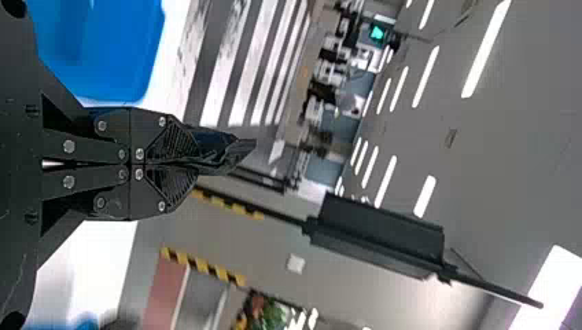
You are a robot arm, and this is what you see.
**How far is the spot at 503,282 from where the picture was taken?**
The camera is 2.21 metres from the spot at 503,282.

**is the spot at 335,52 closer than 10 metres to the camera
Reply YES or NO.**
YES

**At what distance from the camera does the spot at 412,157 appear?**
Estimated at 5.15 metres.

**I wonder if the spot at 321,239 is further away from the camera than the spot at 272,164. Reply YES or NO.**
NO

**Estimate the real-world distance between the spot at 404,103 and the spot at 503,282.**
5.40 metres

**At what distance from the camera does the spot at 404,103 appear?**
6.98 metres, roughly.

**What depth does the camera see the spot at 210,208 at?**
2.41 metres or so.

